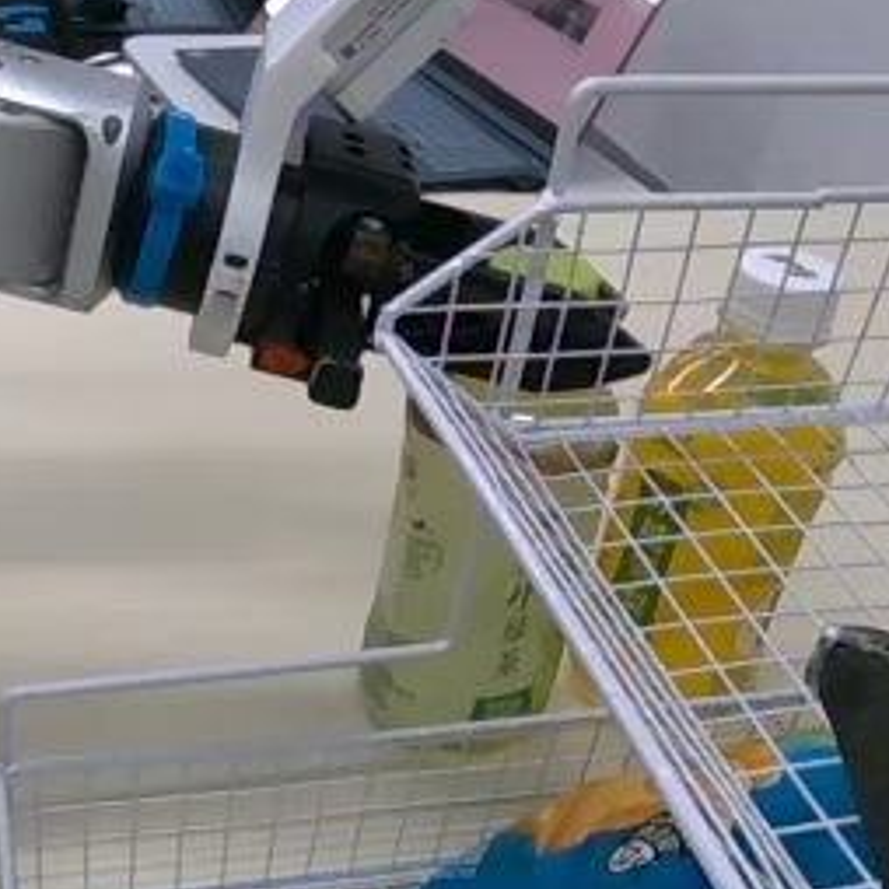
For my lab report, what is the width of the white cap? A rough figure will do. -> 1 inch.
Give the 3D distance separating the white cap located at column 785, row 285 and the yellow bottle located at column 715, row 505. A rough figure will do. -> 2 inches.
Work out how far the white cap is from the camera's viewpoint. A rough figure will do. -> 14 inches.
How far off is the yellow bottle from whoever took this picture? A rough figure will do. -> 14 inches.
